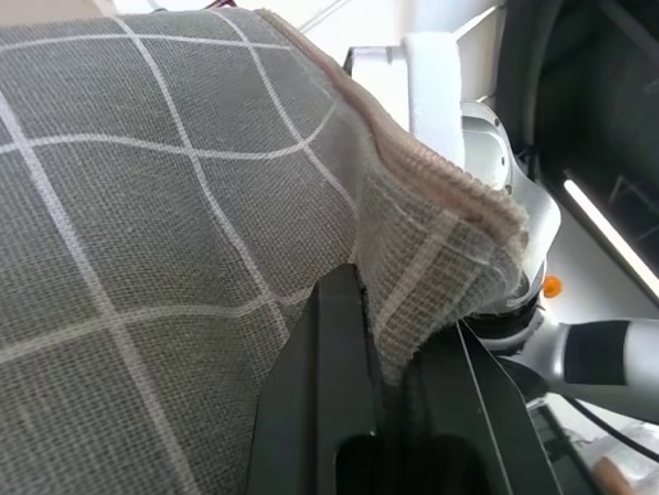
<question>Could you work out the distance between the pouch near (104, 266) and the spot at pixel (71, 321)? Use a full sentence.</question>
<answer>The direct distance between the pouch near (104, 266) and the spot at pixel (71, 321) works out to 1.1 centimeters.</answer>
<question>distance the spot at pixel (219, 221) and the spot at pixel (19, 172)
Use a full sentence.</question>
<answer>Going straight from the spot at pixel (219, 221) to the spot at pixel (19, 172) covers 4.0 centimeters.</answer>
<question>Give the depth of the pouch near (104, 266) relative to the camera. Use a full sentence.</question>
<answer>Measured from the camera, the pouch near (104, 266) is 8.7 centimeters away.</answer>
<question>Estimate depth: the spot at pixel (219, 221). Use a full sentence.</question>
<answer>The camera is separated from the spot at pixel (219, 221) by 11.2 centimeters.</answer>
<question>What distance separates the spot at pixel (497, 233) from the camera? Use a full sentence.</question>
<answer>Looking through the camera, the spot at pixel (497, 233) is about 6.4 centimeters away.</answer>
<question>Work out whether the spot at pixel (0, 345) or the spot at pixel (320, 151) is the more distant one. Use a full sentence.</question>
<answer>Looking at the spot at pixel (0, 345) and the spot at pixel (320, 151), the one further back is the spot at pixel (320, 151).</answer>
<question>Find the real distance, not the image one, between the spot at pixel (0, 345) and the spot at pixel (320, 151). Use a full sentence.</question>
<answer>The segment joining the spot at pixel (0, 345) and the spot at pixel (320, 151) has a length of 8.4 centimeters.</answer>
